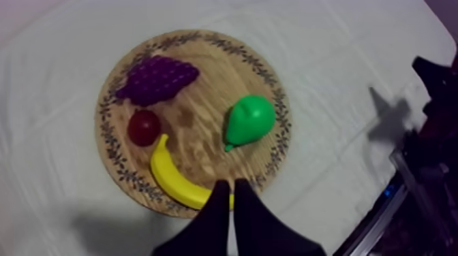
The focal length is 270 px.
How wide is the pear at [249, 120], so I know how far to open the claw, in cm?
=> 8 cm
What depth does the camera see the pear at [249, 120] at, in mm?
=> 385 mm
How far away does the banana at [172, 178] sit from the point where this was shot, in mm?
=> 359 mm
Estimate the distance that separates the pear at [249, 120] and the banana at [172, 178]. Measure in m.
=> 0.14 m
